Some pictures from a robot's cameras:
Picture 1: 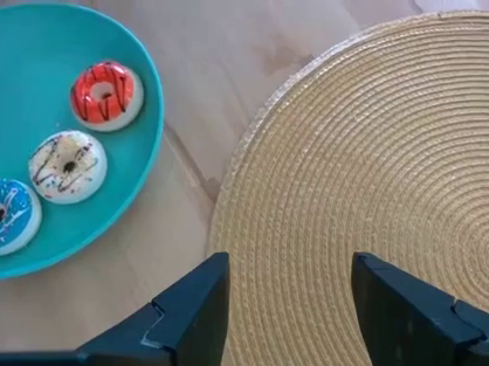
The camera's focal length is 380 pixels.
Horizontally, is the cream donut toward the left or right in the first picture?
Left.

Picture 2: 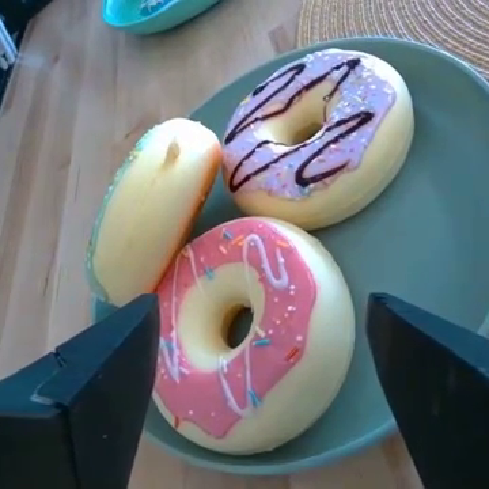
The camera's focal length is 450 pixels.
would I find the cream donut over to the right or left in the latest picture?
Left.

